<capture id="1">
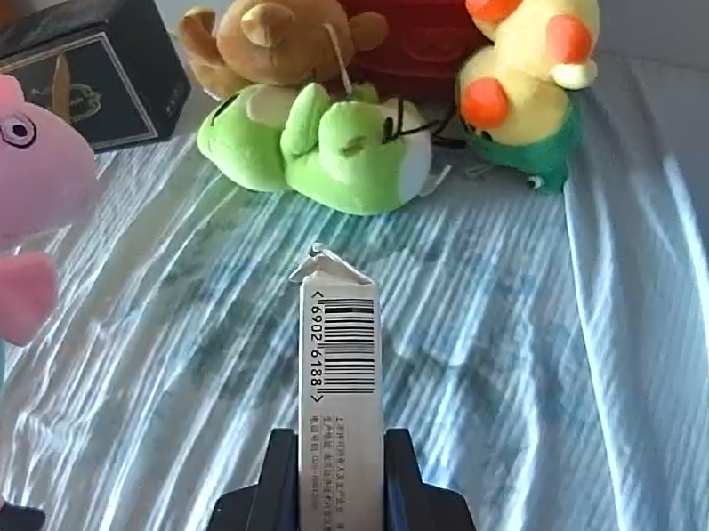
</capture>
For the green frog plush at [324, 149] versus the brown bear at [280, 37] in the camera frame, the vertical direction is down.
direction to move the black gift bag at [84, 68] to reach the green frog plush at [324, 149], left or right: right
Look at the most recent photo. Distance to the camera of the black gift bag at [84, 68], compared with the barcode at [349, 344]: farther.
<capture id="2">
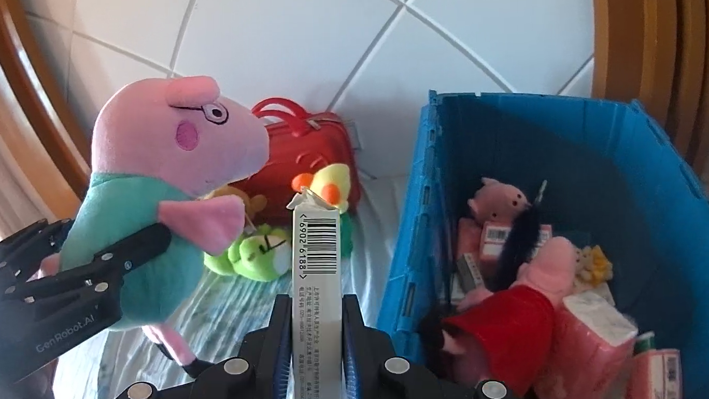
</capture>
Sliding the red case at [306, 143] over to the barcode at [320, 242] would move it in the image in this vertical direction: down.
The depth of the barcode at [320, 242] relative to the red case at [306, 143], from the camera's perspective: closer.
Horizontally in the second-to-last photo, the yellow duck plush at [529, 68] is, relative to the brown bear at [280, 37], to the right.
